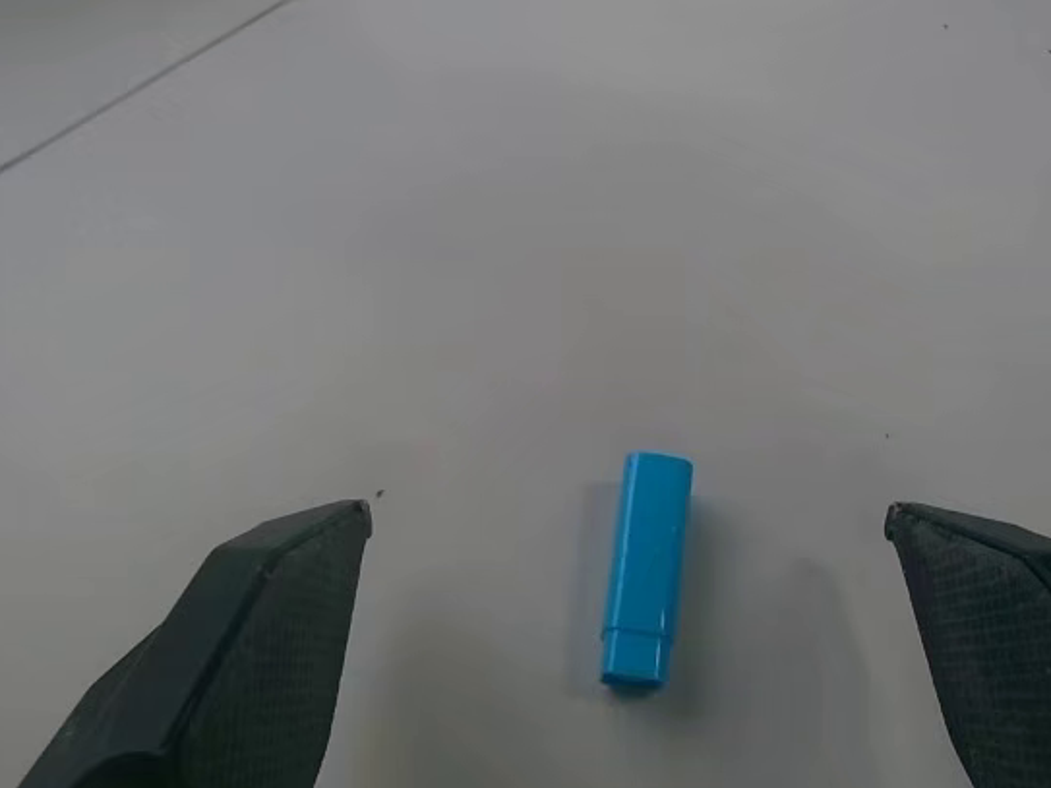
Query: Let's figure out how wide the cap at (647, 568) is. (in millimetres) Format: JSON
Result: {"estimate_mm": 10}
